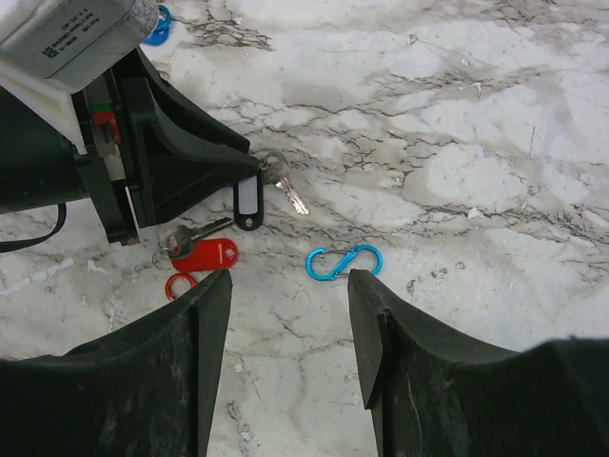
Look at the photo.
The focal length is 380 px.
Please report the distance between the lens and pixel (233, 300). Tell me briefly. The camera is 264 millimeters from pixel (233, 300).
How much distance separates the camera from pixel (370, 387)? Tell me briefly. Maybe 105 millimeters.
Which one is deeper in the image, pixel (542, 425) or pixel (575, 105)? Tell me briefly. The more distant is pixel (575, 105).
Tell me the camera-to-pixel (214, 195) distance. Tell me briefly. Estimated at 273 millimeters.
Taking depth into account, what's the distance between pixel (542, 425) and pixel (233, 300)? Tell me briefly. About 242 millimeters, straight-line.
